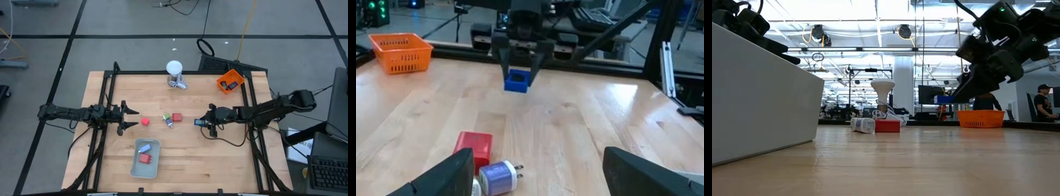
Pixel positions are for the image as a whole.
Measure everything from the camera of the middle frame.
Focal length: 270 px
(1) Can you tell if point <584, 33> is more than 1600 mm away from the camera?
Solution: no
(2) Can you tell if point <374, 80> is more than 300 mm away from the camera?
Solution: yes
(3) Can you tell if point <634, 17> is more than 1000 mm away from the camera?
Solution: no
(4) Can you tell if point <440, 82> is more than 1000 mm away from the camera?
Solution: no
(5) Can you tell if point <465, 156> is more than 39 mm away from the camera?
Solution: yes
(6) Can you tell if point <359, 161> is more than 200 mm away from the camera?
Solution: yes
